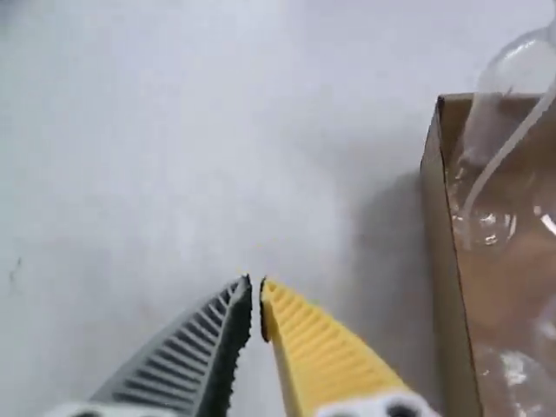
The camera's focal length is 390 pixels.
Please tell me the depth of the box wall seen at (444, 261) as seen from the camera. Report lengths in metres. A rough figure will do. Depth: 0.15 metres.
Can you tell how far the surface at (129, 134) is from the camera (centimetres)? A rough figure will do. The camera is 24 centimetres from the surface at (129, 134).
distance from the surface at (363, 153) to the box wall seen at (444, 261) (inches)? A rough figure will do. Around 3 inches.
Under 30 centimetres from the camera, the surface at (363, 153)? yes
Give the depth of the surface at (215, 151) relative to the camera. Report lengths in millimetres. It's roughly 227 millimetres from the lens.
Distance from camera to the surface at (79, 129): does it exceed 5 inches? yes
